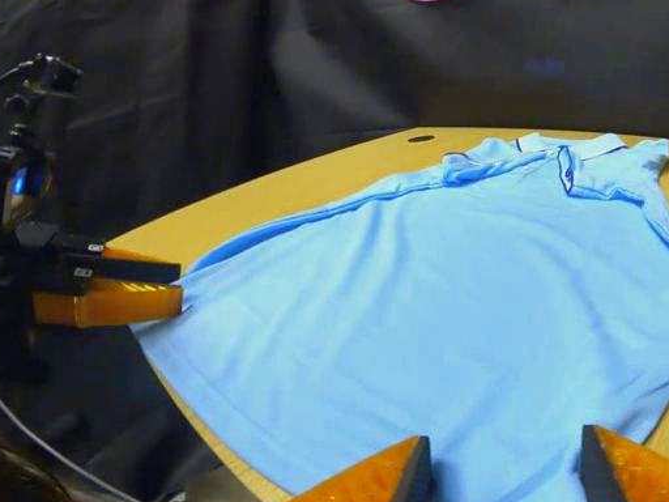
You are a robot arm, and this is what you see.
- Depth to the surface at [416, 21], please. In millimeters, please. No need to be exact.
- 759mm
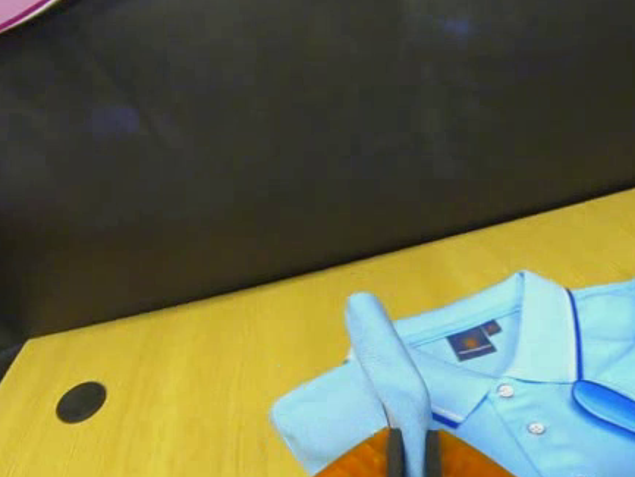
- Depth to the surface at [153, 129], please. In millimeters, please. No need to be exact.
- 365mm
